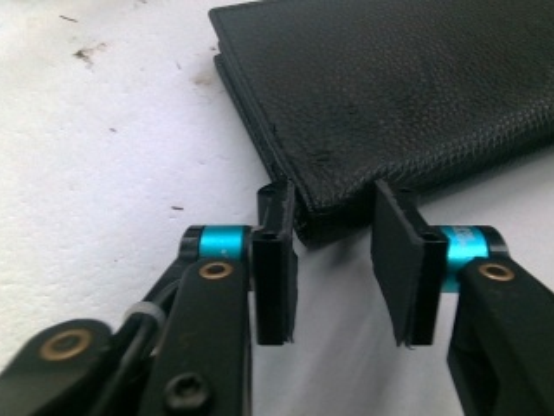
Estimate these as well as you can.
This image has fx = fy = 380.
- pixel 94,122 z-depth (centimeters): 13.9
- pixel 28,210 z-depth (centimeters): 12.2
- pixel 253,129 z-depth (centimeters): 12.8
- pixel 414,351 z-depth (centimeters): 10.1
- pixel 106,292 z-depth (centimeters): 10.9
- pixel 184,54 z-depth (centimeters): 15.7
